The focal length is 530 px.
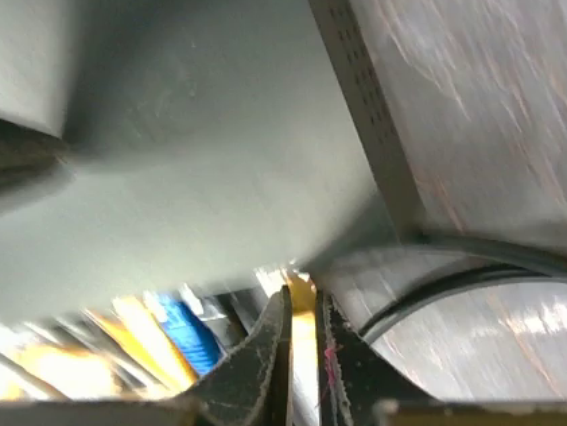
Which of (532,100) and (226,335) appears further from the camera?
(226,335)

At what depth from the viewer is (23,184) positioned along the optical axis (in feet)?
0.436

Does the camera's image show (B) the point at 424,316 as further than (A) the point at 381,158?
Yes

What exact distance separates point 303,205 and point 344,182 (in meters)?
0.012

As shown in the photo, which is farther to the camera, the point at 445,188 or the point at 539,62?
the point at 445,188

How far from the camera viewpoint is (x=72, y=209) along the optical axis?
0.510ft

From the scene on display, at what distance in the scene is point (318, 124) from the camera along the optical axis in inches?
4.47

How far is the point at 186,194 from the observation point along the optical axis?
0.446ft

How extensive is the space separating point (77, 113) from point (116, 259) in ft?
0.140

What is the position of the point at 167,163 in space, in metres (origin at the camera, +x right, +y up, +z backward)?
(-0.029, 0.012, -0.134)

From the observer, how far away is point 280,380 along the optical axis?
0.086 meters

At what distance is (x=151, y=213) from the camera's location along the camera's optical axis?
0.144 meters

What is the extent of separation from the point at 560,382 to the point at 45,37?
165 millimetres

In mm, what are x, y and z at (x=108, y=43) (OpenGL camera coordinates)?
(-41, 40, -128)

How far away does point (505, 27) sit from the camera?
11.4cm

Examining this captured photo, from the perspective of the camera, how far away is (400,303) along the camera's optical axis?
15.3 centimetres

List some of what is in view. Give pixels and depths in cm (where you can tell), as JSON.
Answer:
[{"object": "black cable", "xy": [558, 267]}, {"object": "yellow plug", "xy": [303, 305], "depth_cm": 14.2}, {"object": "switch", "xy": [181, 108], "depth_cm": 12.6}]

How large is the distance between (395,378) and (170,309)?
100 mm
